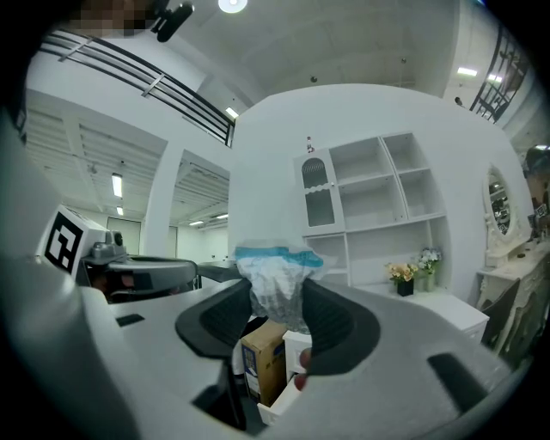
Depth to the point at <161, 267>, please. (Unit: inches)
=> Estimated at 4.2 in.
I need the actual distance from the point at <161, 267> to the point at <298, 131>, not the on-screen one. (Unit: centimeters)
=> It comes to 170.7 cm.
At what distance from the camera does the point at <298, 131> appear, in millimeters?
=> It's 1376 mm away.
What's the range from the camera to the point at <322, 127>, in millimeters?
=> Roughly 1215 mm.
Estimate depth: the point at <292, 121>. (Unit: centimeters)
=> About 145.4 cm from the camera.
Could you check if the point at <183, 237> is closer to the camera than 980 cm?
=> yep
